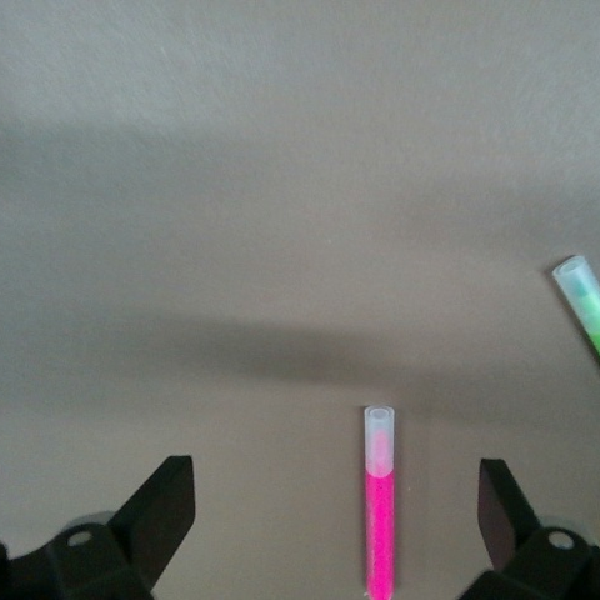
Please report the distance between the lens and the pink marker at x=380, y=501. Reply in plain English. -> The distance from the camera to the pink marker at x=380, y=501 comes out to 26.7cm.
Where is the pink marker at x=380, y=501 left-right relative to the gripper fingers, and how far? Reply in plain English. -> With respect to the gripper tips, the lateral displacement of the pink marker at x=380, y=501 is 1.7cm to the right.
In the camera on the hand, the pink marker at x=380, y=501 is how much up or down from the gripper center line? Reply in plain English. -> From the hand camera's perspective, the pink marker at x=380, y=501 is offset from the gripper centerline by 5.5cm down.
